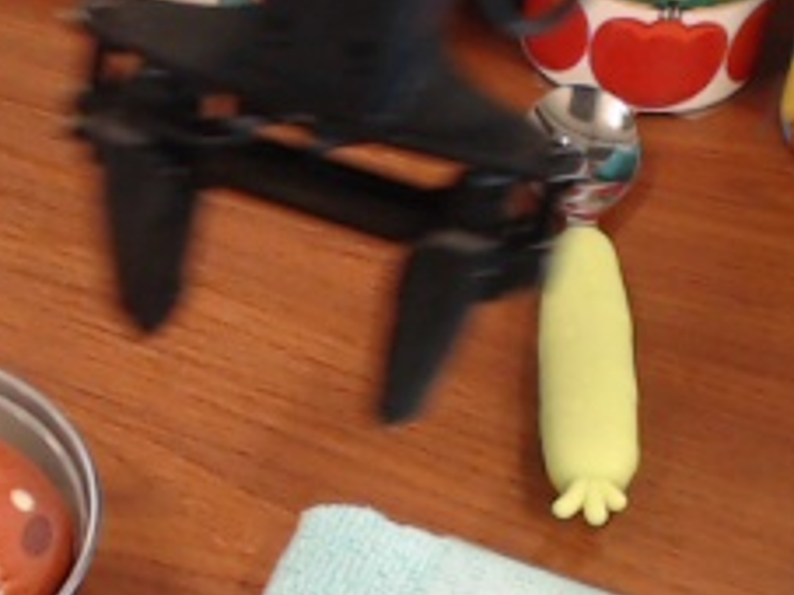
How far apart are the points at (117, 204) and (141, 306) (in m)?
0.03
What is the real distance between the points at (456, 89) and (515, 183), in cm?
2.1
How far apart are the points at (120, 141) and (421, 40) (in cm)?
6.1
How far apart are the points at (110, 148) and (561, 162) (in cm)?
8.7
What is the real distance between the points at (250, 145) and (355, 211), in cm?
2.4
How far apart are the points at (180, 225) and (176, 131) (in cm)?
3.0
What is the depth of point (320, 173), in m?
0.41
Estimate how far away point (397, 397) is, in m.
0.43
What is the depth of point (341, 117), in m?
0.39
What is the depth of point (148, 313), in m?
0.44
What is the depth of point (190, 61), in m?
0.40
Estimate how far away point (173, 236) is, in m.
0.44
